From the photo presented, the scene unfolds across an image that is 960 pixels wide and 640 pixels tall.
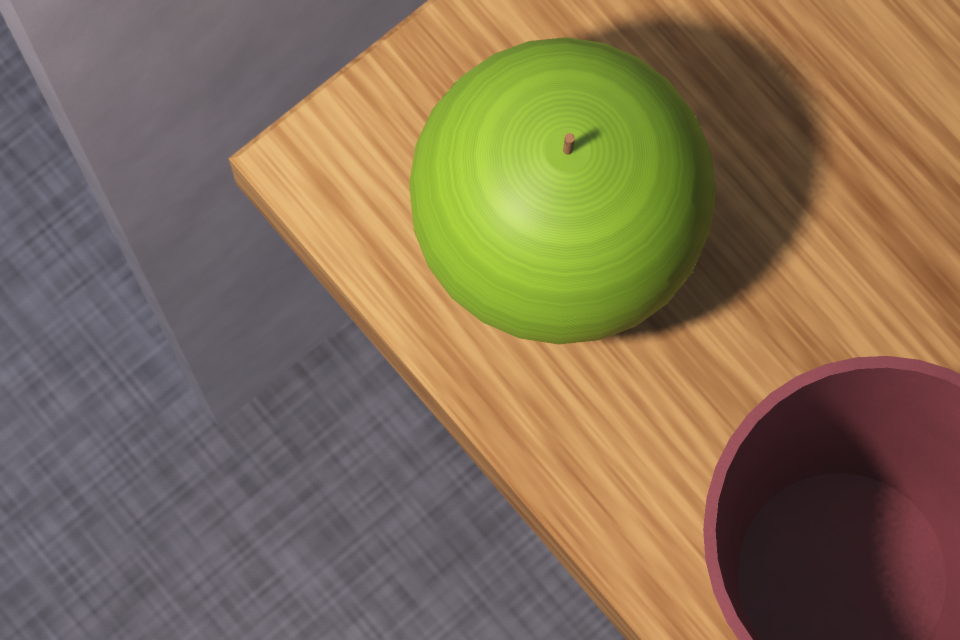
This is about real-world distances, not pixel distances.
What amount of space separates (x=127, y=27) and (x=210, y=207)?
0.253 m

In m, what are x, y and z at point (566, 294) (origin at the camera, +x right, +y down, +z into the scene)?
(0.022, -0.007, 0.642)

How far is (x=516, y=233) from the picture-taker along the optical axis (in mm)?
636

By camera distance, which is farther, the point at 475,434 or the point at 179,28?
the point at 179,28

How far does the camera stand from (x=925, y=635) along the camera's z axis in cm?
67.9

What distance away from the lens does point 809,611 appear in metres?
0.680

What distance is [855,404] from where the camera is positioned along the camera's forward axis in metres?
0.641

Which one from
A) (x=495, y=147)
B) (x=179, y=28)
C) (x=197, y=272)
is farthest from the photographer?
(x=197, y=272)

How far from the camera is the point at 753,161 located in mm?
713

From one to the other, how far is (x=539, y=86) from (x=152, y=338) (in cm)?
92.4

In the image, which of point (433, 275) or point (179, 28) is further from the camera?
point (179, 28)

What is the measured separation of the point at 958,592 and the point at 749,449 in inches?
3.36

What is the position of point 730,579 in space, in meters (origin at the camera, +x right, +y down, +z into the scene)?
(0.065, 0.067, 0.648)

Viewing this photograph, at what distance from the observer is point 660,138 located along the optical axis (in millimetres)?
642

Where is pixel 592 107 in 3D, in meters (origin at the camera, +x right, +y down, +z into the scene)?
(0.029, -0.054, 0.639)

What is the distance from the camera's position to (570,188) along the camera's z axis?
2.079 ft

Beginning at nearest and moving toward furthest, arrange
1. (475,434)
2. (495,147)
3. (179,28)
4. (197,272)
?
1. (495,147)
2. (475,434)
3. (179,28)
4. (197,272)

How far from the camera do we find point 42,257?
61.01 inches

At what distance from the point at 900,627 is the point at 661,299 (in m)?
0.112

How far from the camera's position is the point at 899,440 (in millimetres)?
660

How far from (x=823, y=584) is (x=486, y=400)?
105 mm

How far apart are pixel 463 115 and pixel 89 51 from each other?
288 mm
